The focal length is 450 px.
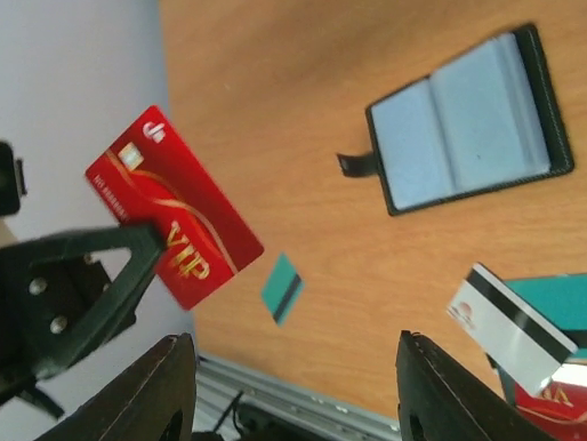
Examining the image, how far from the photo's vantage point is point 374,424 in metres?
0.457

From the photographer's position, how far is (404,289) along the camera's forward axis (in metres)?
0.404

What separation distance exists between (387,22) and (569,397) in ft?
1.048

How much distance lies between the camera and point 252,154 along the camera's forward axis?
1.889 ft

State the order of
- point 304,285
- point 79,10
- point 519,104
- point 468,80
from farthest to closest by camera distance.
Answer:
point 79,10
point 304,285
point 468,80
point 519,104

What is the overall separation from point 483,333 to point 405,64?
0.741 feet

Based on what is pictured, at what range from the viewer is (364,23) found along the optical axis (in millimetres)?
406

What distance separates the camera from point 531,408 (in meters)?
0.323

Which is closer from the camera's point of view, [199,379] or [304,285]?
[304,285]

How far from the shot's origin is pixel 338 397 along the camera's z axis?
49.3 centimetres

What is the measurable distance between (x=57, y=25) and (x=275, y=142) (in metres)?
0.487

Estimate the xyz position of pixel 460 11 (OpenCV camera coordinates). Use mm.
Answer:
(127, -158, 330)

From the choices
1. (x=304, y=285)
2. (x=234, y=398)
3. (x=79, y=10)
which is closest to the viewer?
(x=304, y=285)

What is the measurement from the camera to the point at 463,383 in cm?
7.1

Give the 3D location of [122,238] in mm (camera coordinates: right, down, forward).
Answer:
(-80, 8, 210)

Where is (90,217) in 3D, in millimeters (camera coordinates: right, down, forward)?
(-339, -5, 748)

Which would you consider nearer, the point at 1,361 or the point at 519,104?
the point at 1,361

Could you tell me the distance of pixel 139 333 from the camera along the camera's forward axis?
0.784 metres

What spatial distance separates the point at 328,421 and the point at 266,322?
141mm

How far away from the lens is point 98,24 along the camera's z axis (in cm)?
77.6

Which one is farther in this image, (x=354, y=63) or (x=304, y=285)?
(x=304, y=285)

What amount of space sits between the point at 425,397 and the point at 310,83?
43.1 centimetres

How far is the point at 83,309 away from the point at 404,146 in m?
0.270
